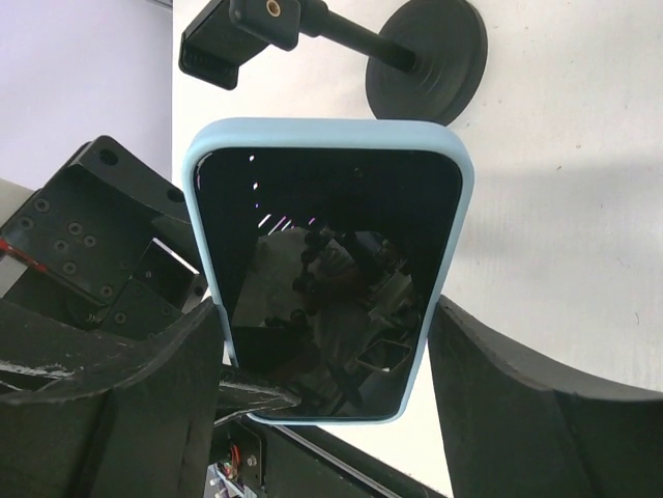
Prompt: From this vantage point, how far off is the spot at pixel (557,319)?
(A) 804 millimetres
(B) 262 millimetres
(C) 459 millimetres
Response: B

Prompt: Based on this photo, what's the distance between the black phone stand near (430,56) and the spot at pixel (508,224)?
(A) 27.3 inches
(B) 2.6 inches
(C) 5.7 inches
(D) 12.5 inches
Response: C

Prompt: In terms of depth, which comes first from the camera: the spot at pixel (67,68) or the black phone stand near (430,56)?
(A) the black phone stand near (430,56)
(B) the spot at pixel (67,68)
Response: A

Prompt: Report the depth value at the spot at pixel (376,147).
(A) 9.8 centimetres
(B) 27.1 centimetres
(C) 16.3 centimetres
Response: A

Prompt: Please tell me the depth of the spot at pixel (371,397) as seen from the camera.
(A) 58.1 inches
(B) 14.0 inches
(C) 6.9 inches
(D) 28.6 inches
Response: C

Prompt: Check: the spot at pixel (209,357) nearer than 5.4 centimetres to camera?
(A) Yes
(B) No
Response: B

